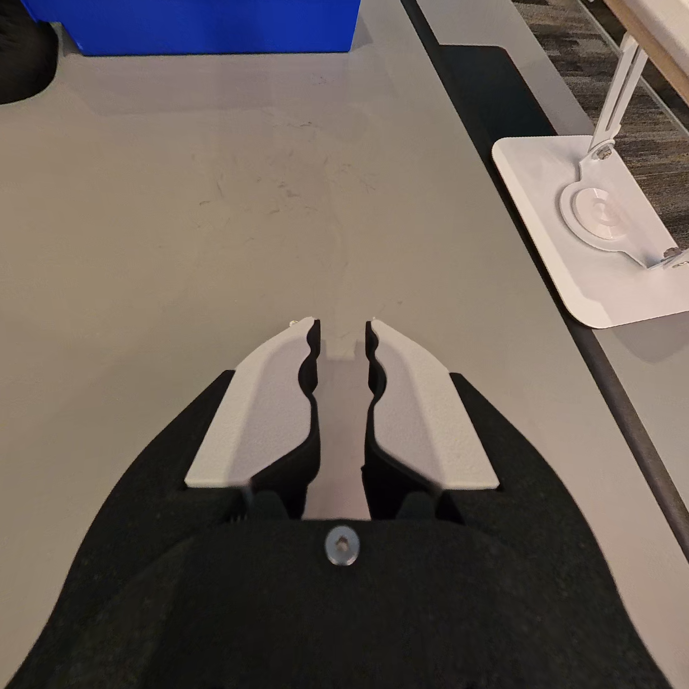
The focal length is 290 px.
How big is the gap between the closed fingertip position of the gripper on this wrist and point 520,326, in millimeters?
183

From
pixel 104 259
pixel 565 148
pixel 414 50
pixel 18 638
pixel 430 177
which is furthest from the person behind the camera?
pixel 414 50

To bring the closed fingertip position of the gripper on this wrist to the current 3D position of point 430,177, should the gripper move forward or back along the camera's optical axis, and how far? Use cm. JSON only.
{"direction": "forward", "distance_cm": 14.3}

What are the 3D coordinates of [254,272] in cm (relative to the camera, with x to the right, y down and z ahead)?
(-7.0, -5.6, 22.5)

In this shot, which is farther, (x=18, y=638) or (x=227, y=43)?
(x=227, y=43)

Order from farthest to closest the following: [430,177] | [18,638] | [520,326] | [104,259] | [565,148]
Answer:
[565,148] → [430,177] → [520,326] → [104,259] → [18,638]

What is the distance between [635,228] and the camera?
0.297m

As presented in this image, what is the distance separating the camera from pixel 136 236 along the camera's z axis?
0.220 m

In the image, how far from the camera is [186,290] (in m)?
0.212

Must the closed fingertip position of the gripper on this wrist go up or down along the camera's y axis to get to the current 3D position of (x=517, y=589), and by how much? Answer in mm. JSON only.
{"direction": "down", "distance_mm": 47}

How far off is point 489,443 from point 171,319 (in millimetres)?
210

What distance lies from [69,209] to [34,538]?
0.720 feet

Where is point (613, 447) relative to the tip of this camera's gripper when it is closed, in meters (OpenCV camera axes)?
(0.209, 0.089, 0.081)

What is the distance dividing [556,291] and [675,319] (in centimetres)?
12.2

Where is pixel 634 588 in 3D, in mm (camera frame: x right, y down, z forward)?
(194, 163, 193)

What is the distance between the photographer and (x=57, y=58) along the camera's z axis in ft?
0.860

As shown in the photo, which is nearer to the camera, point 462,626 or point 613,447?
point 462,626

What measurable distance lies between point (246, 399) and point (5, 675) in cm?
20.5

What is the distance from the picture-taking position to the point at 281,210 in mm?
247

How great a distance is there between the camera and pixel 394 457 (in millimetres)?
68

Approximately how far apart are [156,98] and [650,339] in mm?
502

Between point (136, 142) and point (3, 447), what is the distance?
24.6 cm

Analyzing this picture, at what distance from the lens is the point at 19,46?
9.41 inches

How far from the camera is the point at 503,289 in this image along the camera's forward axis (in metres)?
0.257

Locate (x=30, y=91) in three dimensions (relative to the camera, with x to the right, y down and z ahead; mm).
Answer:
(-264, -212, 243)

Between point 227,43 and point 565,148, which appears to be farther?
point 565,148

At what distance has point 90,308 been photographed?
0.198 meters
